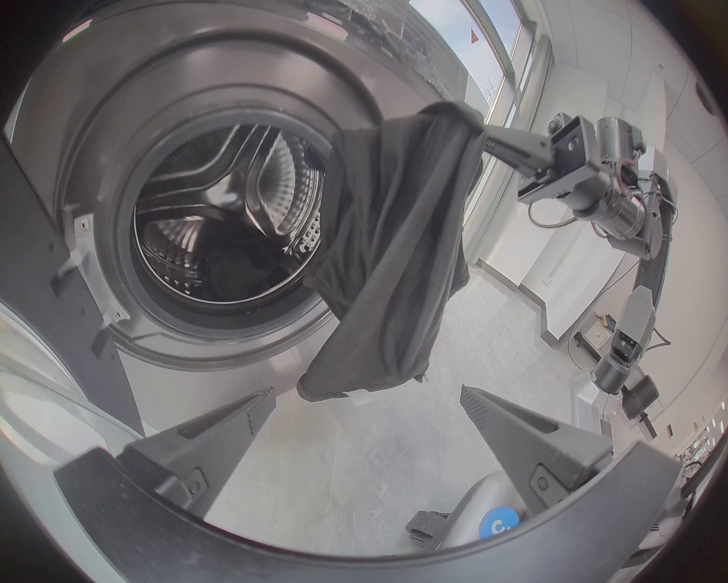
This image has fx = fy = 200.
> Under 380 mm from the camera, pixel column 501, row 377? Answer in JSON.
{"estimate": false}
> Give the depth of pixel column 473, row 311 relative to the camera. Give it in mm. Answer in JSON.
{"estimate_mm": 1300}
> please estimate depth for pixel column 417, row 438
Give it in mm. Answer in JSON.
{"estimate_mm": 514}
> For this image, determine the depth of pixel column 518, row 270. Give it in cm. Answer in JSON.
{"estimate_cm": 193.5}
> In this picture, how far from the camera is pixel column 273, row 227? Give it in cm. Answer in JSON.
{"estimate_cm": 51.4}
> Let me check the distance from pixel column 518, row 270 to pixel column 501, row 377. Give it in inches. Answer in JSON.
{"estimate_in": 67.3}
